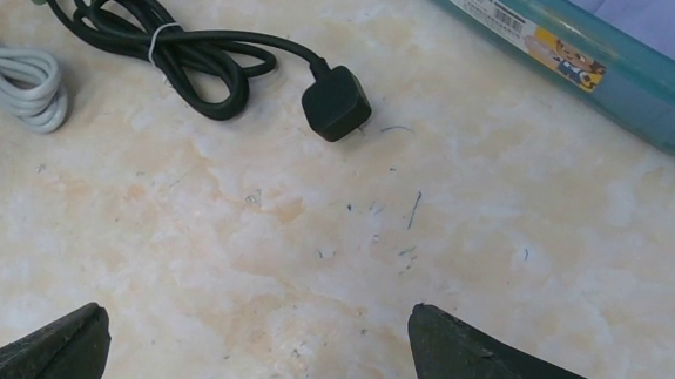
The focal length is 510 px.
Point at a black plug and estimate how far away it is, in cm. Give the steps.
Pixel: (335, 100)
Opposite edges: (304, 112), (360, 84)
Span in the image = sqrt((360 - 304)^2 + (112 - 84)^2) = 63 px
Real span ≈ 3.7 cm
Depth = focal length * real span / span in the image = 510 * 3.7 / 63 = 30.0 cm
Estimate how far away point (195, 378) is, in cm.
31.1
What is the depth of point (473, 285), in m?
0.285
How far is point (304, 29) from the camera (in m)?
0.354
